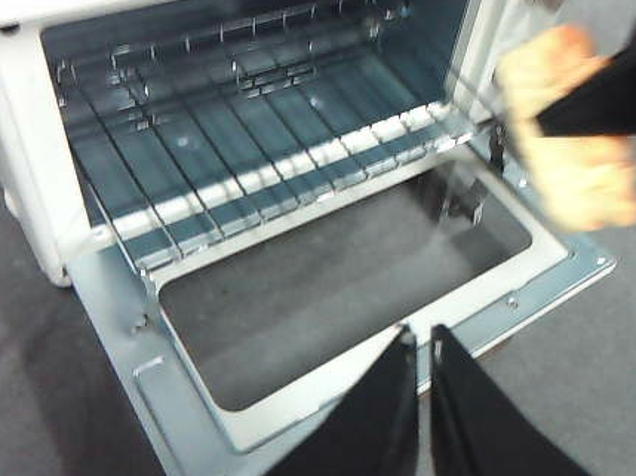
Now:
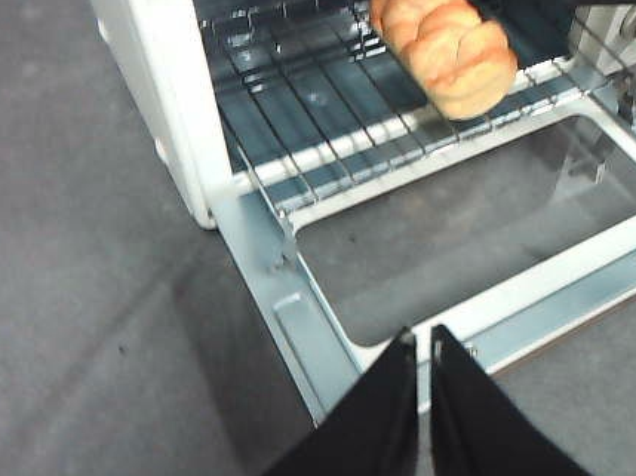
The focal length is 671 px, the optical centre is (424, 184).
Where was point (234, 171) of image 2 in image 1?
[93, 223]
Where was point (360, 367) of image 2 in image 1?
[231, 432]
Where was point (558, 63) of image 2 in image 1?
[432, 110]
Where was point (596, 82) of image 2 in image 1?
[469, 130]
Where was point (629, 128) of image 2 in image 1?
[500, 175]
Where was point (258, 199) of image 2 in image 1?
[117, 254]
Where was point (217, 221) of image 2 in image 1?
[71, 279]
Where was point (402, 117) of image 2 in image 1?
[275, 165]
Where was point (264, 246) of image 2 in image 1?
[124, 306]
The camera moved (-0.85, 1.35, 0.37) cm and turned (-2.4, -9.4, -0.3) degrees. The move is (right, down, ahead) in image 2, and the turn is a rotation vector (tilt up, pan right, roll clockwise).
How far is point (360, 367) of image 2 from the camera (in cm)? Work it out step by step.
In image 1: (231, 432)
Lens distortion: small
Corrected for the turn = (231, 432) rotated by (2.4, 9.4, 0.3) degrees = (347, 392)
Parallax in y = 392 - 367 = 25 px
Pixels from centre = 392 - 184 = 208 px
Depth = (focal length * move down - pixels from centre * move ahead) / parallax = (671 * 1.35 - 208 * 0.37) / 25 = (905.85 - 76.96) / 25 = 828.89 / 25 = 33.2 cm
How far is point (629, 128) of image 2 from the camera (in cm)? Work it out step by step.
In image 1: (500, 175)
Lens distortion: small
Corrected for the turn = (500, 175) rotated by (2.4, 9.4, 0.3) degrees = (615, 147)
Parallax in y = 147 - 128 = 19 px
Pixels from centre = 147 - 184 = -37 px
Depth = (focal length * move down - pixels from centre * move ahead) / parallax = (671 * 1.35 - (-37) * 0.37) / 19 = (905.85 - (-13.69)) / 19 = 919.54 / 19 = 48.4 cm
